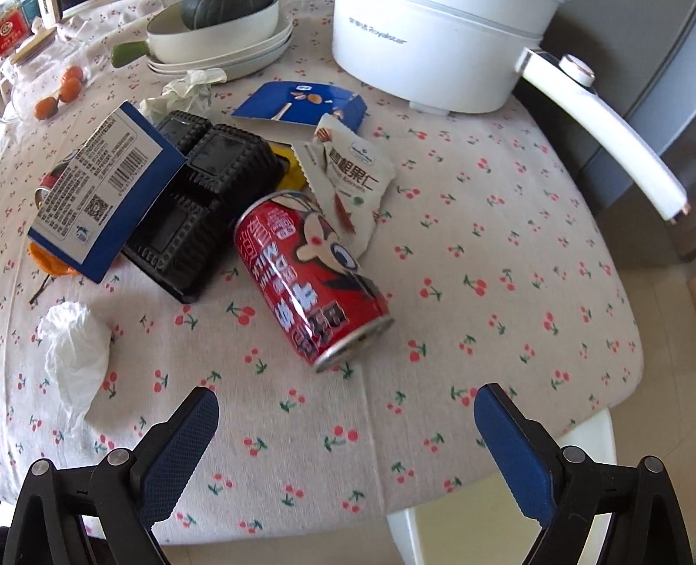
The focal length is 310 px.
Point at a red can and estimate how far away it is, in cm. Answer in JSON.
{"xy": [329, 310], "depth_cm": 12.9}
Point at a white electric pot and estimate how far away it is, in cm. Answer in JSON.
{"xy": [446, 55], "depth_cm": 20.4}
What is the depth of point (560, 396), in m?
0.173
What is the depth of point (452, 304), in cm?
19.2
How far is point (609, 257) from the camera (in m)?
0.233
